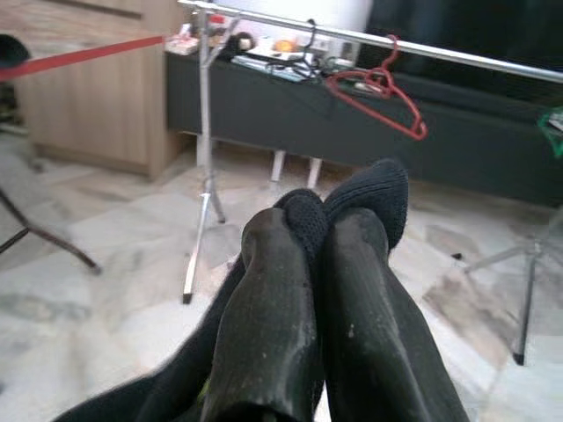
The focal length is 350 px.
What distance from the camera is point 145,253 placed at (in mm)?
1185

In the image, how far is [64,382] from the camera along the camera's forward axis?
80.8cm

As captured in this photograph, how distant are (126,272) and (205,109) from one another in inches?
22.39

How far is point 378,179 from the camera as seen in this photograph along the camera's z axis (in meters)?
0.103

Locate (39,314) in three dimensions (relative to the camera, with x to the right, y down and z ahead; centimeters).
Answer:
(-65.1, 27.1, 93.1)

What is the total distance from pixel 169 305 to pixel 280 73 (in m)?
0.973

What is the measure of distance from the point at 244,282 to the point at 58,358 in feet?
3.307

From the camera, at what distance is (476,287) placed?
135.3 centimetres

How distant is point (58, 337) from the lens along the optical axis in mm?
890

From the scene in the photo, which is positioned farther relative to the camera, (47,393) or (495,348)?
(495,348)

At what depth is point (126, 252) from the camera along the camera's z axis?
1.172 meters

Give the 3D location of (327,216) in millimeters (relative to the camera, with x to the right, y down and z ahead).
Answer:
(11, 1, 92)

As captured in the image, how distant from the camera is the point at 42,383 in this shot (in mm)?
799

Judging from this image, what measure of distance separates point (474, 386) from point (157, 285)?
96.5 cm

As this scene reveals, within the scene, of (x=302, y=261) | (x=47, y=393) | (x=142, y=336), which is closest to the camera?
(x=302, y=261)

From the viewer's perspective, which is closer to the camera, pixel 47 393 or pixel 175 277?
pixel 47 393

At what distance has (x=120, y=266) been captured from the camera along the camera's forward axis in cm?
111.4

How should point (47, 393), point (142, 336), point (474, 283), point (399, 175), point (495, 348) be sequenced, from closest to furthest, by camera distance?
point (399, 175), point (47, 393), point (142, 336), point (495, 348), point (474, 283)

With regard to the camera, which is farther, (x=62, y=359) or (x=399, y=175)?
(x=62, y=359)

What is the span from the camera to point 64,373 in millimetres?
825

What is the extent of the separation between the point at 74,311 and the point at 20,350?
140 mm

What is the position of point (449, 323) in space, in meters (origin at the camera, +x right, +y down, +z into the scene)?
(0.551, 0.369, 1.175)

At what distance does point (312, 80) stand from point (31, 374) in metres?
1.319
